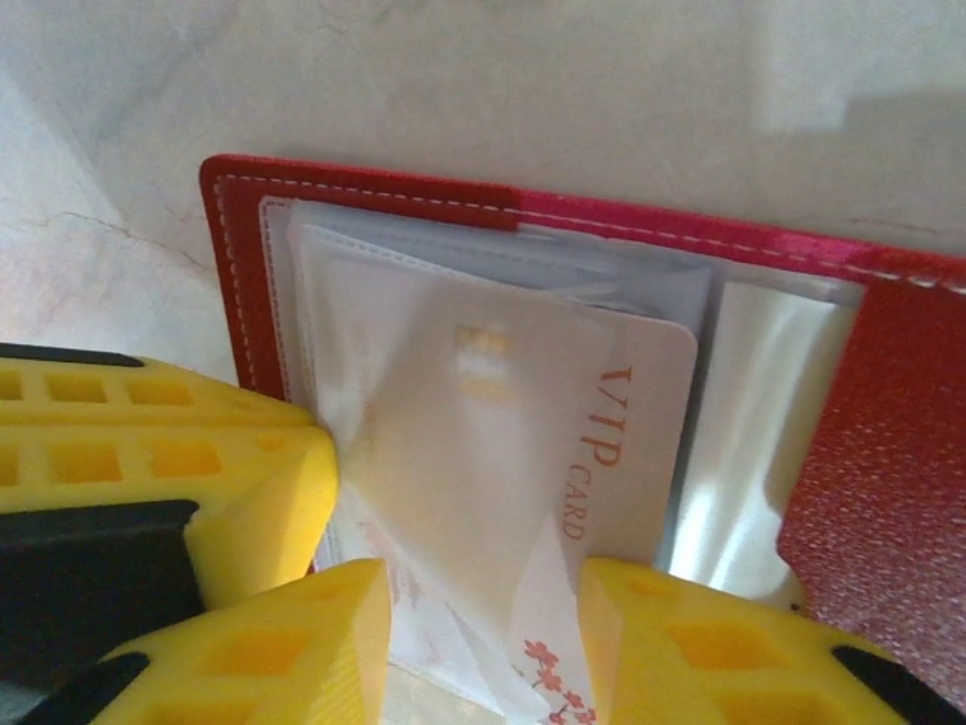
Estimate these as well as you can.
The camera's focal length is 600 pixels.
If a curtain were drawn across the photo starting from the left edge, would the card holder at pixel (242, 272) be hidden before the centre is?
yes
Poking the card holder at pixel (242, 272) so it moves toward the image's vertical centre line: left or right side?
left
